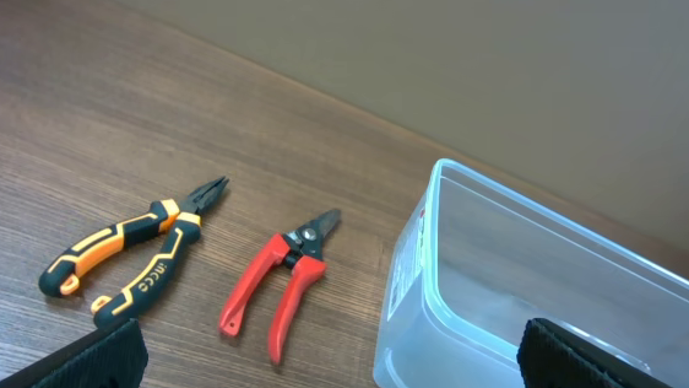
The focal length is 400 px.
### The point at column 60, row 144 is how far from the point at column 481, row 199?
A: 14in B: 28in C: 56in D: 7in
A

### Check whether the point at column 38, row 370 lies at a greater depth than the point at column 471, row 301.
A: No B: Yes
A

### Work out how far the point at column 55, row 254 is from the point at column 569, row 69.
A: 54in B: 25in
B

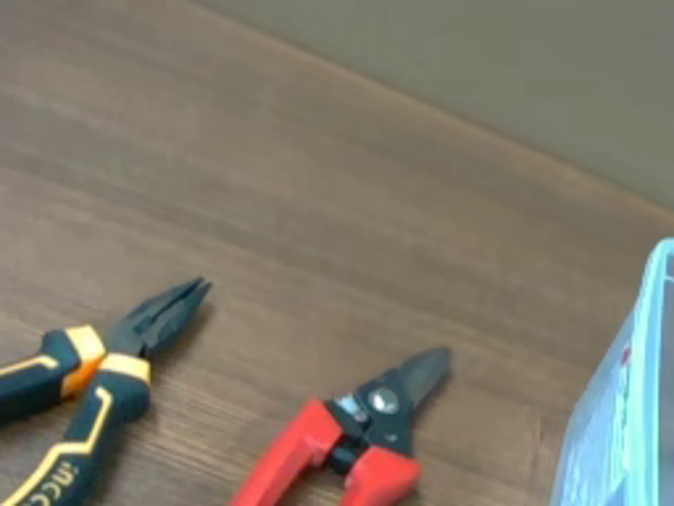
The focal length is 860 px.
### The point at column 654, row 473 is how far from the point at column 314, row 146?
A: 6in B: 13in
B

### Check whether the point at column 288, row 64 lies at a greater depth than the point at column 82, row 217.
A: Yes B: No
A

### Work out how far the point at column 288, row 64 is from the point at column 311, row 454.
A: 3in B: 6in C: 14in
C

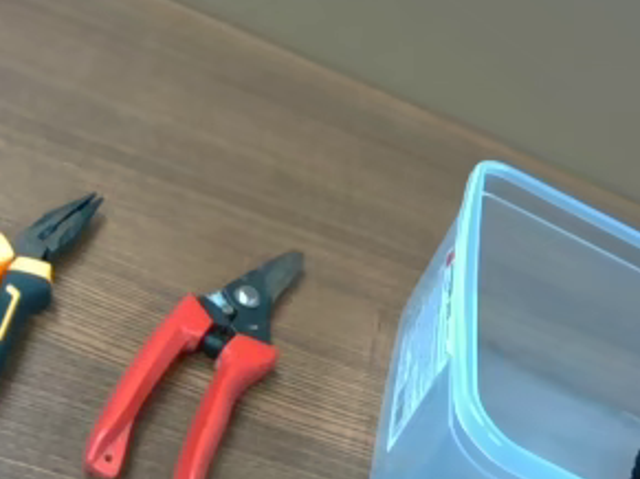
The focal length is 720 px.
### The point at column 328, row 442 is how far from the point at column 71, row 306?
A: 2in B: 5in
B

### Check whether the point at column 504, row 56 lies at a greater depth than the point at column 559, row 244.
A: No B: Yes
B

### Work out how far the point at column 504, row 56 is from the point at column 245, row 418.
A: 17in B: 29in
A

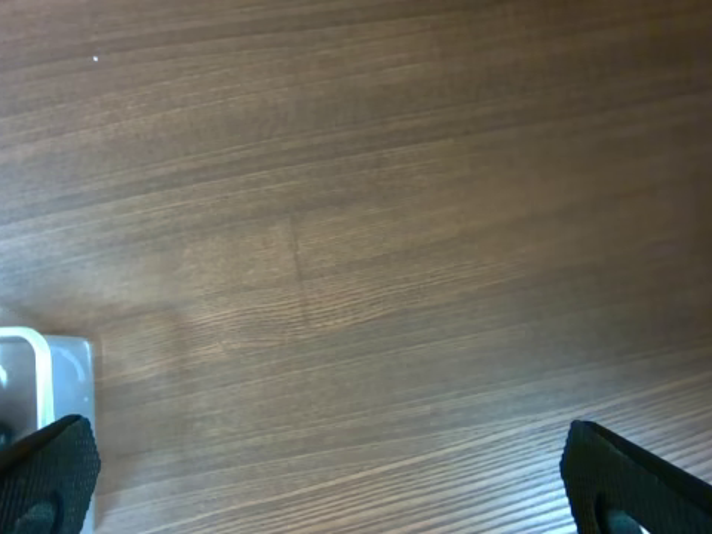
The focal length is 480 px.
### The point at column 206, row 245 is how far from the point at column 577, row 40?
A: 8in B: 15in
B

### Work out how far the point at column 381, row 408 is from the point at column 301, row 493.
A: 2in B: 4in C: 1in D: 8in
B

